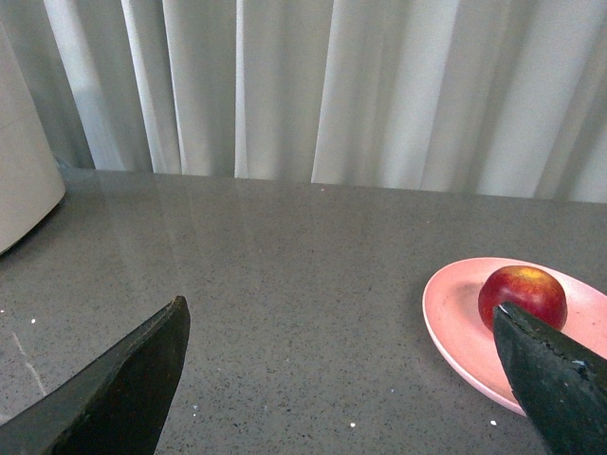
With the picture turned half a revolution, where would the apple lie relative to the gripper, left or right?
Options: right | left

left

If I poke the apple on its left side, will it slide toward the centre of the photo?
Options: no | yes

no

